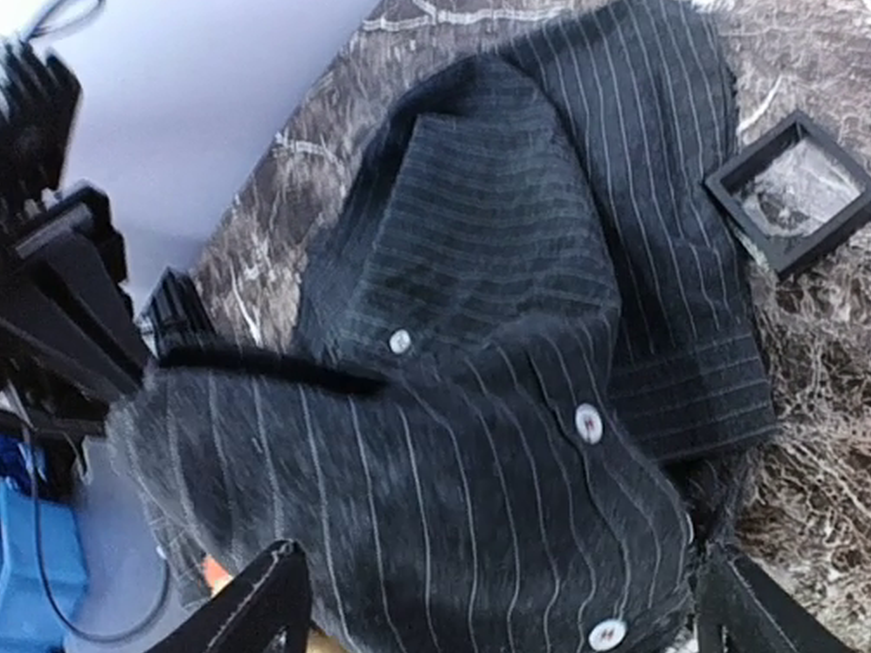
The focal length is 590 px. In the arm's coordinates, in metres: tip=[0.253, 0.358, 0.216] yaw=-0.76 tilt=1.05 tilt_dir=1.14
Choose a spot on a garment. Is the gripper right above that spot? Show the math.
Garment: pixel (525, 288)
Going straight down, the gripper lands at: (662, 573)
Gap right in the image ≈ -0.064 m
Gap up in the image ≈ 0.137 m
Image right, in the arm's axes = (cos(yaw), sin(yaw)) = (cos(-0.76), sin(-0.76)) = (0.725, -0.689)
Image up, in the arm's axes = (-sin(yaw), cos(yaw)) = (0.689, 0.725)
Move = gap right × image right + gap up × image up = -0.064 × (0.725, -0.689) + 0.137 × (0.689, 0.725) = (0.048, 0.143) m
Goal = tip + move = (0.253, 0.358) + (0.048, 0.143) = (0.301, 0.501) m
Length of the move = √(0.048² + 0.143²) = 0.151 m
Lined up (within 0.02 m)? 0.151 ≥ 0.02, so no
